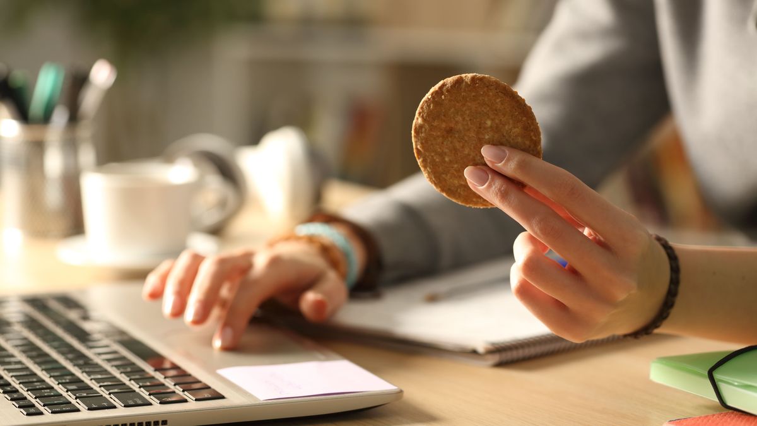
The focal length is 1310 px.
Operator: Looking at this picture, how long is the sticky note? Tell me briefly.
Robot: Probably 0.106 metres.
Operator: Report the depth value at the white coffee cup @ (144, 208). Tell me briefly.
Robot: It's 1.103 metres away.
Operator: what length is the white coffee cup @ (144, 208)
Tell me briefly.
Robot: Around 0.124 metres, longest side.
